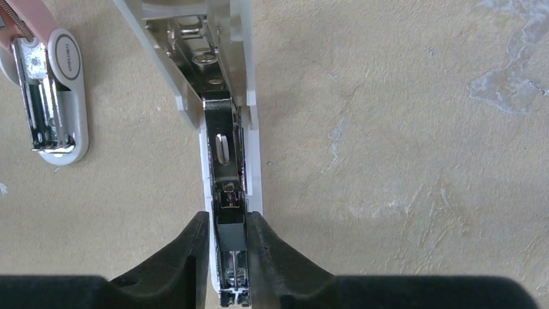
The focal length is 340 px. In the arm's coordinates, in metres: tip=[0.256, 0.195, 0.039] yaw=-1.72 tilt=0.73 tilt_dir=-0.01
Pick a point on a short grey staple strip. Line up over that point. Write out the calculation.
Short grey staple strip: pixel (230, 233)
Spot straight below the gripper: (228, 218)
Offset right in the picture ~ 0.001 m
Offset up in the picture ~ -0.007 m
Picture right, in the arm's axes = (cos(yaw), sin(yaw)) = (cos(-1.72), sin(-1.72)) = (-0.149, -0.989)
Picture up, in the arm's axes = (-sin(yaw), cos(yaw)) = (0.989, -0.149)
Move = offset right * picture right + offset up * picture up = 0.001 * (-0.149, -0.989) + (-0.007) * (0.989, -0.149) = (-0.007, 0.000) m
Goal = tip + move = (0.256, 0.195) + (-0.007, 0.000) = (0.249, 0.195) m
Distance to move = sqrt((-0.007)**2 + 0.000**2) = 0.007 m
Lined up to begin with (within 0.02 m)? 0.007 < 0.02, so yes
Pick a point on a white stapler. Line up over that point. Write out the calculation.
White stapler: pixel (225, 141)
Spot straight below the gripper: (228, 218)
Offset right in the picture ~ 0.001 m
Offset up in the picture ~ 0.035 m
Picture right, in the arm's axes = (cos(yaw), sin(yaw)) = (cos(-1.72), sin(-1.72)) = (-0.149, -0.989)
Picture up, in the arm's axes = (-sin(yaw), cos(yaw)) = (0.989, -0.149)
Move = offset right * picture right + offset up * picture up = 0.001 * (-0.149, -0.989) + 0.035 * (0.989, -0.149) = (0.034, -0.006) m
Goal = tip + move = (0.256, 0.195) + (0.034, -0.006) = (0.290, 0.189) m
Distance to move = sqrt(0.034**2 + (-0.006)**2) = 0.035 m
Lined up to begin with (within 0.02 m)? 0.035 >= 0.02, so no
